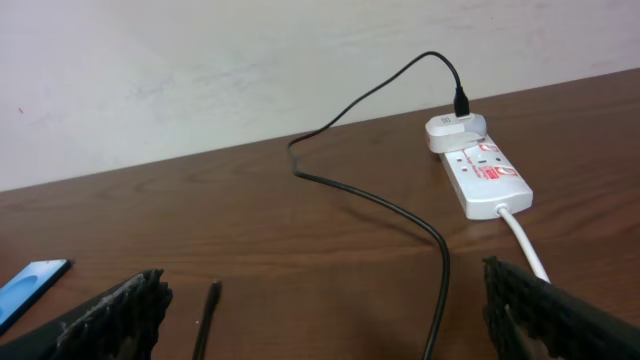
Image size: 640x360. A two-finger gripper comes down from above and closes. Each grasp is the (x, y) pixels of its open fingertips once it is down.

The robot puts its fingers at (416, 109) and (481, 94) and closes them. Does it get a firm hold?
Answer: No

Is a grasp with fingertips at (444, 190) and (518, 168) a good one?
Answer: Yes

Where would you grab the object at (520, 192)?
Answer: [[444, 191], [523, 173]]

